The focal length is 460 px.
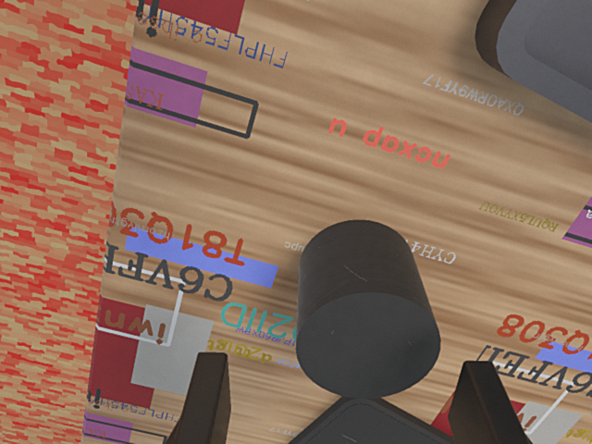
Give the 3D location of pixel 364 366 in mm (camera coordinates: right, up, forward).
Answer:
(23, -49, 158)

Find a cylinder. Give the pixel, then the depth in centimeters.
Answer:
(363, 313), 14.7 centimeters

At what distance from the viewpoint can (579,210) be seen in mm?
178

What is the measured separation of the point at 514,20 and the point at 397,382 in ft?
0.389

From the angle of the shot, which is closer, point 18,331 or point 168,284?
point 168,284

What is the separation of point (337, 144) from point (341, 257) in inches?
1.60

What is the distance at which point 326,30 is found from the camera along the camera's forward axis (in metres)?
0.149

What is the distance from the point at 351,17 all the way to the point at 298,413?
7.44 inches

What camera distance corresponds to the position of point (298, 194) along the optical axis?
17.8cm

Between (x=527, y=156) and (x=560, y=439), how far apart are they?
0.547 ft

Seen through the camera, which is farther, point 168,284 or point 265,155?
point 168,284

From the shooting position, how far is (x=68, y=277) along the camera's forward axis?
1223 millimetres

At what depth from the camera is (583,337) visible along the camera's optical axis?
0.209 metres

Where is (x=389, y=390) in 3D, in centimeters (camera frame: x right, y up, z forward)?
(3.3, -5.9, 16.4)

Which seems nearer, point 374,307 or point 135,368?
point 374,307

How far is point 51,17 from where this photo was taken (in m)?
0.910

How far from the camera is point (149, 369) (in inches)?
8.93

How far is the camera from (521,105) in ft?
0.521
